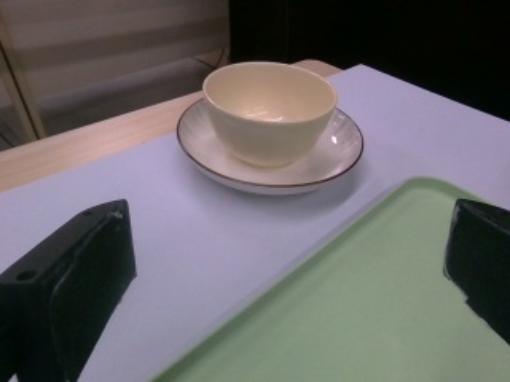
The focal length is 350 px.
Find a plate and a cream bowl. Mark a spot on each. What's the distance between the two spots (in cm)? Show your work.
Plate: pixel (346, 148), depth ≈ 34.0 cm
Cream bowl: pixel (271, 99), depth ≈ 36.3 cm
Offset across the image ≈ 9.1 cm
Depth offset = 36.3 - 34.0 = 2.3 cm
Total distance = √(offset across the image² + depth offset²) = √(9.1² + 2.3²) = 9.4 cm
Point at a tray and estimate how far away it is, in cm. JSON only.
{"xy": [364, 319], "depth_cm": 22.1}
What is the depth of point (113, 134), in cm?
40.8
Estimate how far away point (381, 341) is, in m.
0.210
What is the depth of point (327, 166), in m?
0.335
